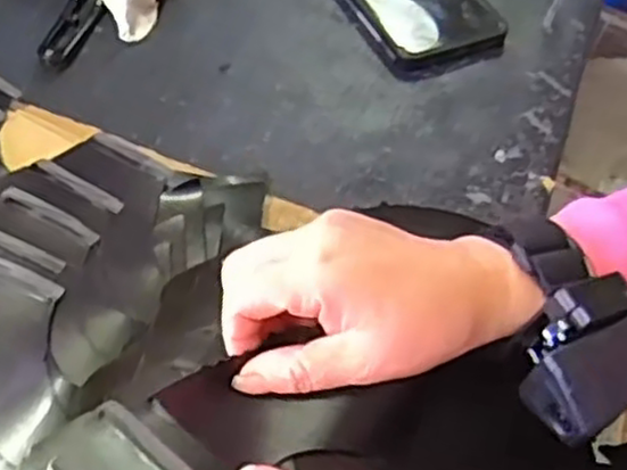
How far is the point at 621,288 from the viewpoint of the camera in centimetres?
31.7

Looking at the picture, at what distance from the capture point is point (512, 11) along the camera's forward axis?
51.6cm

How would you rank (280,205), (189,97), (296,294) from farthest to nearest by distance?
1. (189,97)
2. (280,205)
3. (296,294)

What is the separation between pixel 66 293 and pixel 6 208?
0.055 meters

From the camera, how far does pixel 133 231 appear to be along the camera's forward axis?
1.217 ft

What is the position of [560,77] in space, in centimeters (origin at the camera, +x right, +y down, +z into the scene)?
(14.7, -9.4, 48.8)

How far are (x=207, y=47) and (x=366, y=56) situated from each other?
96 millimetres

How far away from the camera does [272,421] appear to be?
322 mm

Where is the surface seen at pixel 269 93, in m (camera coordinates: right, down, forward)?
(-0.026, -0.081, 0.464)

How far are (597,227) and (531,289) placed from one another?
0.048 metres

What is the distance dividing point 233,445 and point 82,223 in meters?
0.125

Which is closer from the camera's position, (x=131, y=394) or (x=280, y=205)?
(x=131, y=394)

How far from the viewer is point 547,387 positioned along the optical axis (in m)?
0.303

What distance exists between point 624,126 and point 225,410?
1158 mm

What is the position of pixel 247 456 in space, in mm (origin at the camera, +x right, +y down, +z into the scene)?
(-25, 83, 315)

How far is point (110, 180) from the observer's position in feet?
1.267

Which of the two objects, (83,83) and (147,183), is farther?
(83,83)

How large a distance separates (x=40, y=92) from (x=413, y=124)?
0.207 meters

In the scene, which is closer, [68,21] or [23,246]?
[23,246]

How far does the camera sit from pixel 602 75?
4.255 feet

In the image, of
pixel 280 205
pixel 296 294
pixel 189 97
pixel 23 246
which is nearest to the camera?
pixel 296 294

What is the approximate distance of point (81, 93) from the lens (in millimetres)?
441

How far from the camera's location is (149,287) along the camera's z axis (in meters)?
0.354
